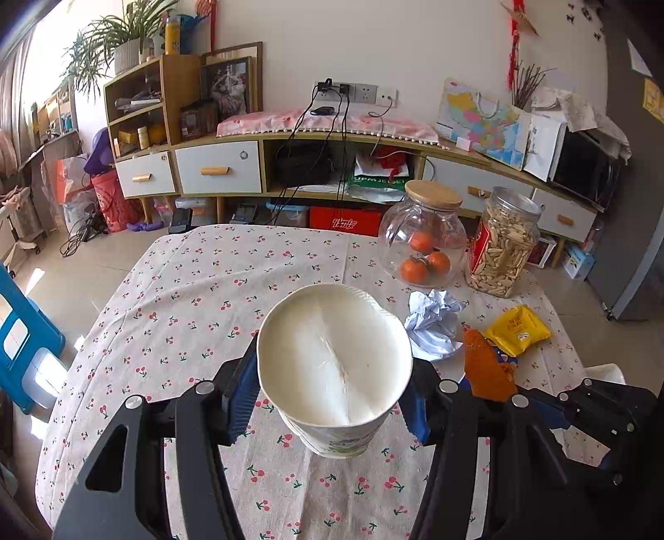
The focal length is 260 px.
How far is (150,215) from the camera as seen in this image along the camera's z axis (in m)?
1.05

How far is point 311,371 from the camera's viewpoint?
7.8 centimetres

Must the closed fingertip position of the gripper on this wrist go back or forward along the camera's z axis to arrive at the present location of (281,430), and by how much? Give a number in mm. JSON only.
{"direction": "forward", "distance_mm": 68}

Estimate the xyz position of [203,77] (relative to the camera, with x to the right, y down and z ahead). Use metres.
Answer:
(-0.549, -0.881, 0.784)

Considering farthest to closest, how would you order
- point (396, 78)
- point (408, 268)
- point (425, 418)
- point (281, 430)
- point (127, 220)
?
point (127, 220) > point (396, 78) > point (408, 268) > point (281, 430) > point (425, 418)

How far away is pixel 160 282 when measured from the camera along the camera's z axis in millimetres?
338

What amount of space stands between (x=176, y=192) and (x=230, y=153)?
32.6cm

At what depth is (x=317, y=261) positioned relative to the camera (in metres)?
0.38

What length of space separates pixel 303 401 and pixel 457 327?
28.9cm

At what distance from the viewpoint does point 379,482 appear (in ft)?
0.54

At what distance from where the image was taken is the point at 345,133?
2.389 ft

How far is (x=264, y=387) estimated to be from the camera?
7.2 centimetres

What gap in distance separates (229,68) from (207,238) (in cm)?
90.8

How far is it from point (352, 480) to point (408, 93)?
3.811 ft

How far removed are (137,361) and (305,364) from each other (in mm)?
281

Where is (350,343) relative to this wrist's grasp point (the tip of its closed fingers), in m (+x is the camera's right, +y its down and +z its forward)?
(0.008, -0.011, -0.045)

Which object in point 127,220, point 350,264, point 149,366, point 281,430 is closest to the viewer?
point 281,430

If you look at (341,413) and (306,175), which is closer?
(341,413)

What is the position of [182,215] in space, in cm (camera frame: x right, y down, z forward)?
(-59.5, -24.4, 91.4)

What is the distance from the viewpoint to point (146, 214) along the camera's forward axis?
1.03m

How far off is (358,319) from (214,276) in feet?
1.04

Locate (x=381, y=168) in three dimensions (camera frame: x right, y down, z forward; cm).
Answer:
(19.1, -37.8, 83.7)

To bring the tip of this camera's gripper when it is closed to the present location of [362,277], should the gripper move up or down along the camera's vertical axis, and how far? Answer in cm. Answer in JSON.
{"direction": "up", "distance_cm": 3.2}

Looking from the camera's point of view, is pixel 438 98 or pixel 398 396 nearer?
pixel 398 396

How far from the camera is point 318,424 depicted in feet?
0.22

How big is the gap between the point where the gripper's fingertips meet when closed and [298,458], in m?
0.14

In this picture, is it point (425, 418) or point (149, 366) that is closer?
point (425, 418)
